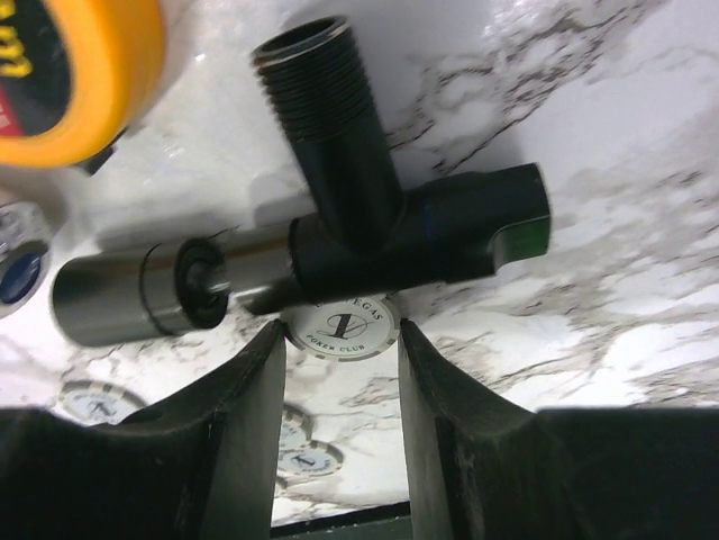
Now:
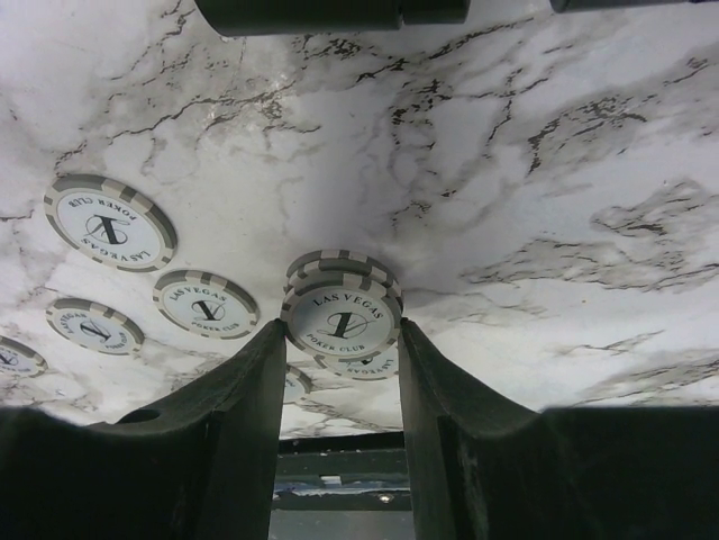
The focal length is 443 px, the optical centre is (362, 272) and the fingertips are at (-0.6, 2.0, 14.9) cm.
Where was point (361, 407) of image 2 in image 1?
[332, 493]
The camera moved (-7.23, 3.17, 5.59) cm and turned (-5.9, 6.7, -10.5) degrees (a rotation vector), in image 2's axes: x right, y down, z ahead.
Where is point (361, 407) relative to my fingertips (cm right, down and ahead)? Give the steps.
In image 1: (332, 493)
Lens distortion: small
Without the rotation = (332, 493) rotated by (5.9, -6.7, 10.5) degrees = (247, 429)
Parallax in x = 247 − 361 = -114 px
Pixels from centre = 247 − 362 = -115 px
Depth = (focal length × move right − pixels from centre × move ahead) ÷ parallax = (443 × (-7.23) − (-115) × 5.59) ÷ (-114) = (-3202.89 − (-642.85)) ÷ (-114) = -2560.04 ÷ (-114) = 22.5 cm
Right of the camera = (x − centre x) × depth ÷ focal length = (361 − 362) × 22.5 ÷ 443 = -0.1 cm
Down from the camera = (y − centre y) × depth ÷ focal length = (407 − 272) × 22.5 ÷ 443 = 6.9 cm
Offset = (right, down, depth) − fingertips = (-0.1, 6.9, 22.5) − (-0.6, 2.0, 14.9) = (0.5, 4.9, 7.6) cm
Between the fingers? no
